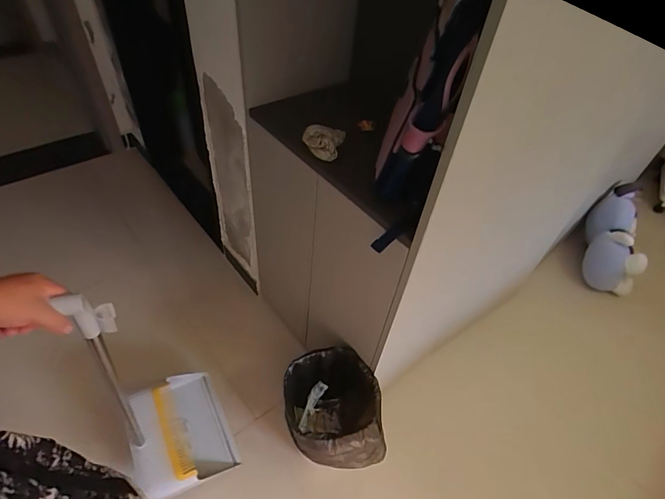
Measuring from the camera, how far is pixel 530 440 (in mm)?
1200

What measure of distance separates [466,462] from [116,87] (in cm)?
213.4

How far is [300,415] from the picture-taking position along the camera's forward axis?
1174mm

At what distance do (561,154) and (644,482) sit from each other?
962 millimetres

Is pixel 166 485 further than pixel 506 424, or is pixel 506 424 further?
pixel 506 424

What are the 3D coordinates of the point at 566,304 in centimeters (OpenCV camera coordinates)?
(90.7, 21.2, 155.1)

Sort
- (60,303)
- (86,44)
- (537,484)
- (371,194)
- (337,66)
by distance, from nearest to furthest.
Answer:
(60,303), (371,194), (337,66), (537,484), (86,44)

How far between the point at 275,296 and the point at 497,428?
34.08 inches

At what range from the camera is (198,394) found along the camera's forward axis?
1.190 metres

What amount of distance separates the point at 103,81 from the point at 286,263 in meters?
1.356

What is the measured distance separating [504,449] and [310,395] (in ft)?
1.979

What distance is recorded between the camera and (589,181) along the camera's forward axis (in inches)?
41.68

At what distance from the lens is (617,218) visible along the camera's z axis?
4.909 ft

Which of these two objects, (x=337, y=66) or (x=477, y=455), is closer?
(x=337, y=66)

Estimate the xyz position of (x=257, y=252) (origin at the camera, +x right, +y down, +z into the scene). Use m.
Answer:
(-0.265, 0.012, 1.422)

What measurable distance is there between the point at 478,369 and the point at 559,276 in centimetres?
63.6

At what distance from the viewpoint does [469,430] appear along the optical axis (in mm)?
1218

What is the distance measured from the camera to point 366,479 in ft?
3.833

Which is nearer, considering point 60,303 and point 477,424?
point 60,303

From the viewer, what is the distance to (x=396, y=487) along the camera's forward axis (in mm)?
1162

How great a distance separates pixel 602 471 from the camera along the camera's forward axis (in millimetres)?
1152

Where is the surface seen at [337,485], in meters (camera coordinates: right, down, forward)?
(0.015, 0.685, 1.160)

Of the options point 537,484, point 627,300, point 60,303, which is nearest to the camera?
point 60,303
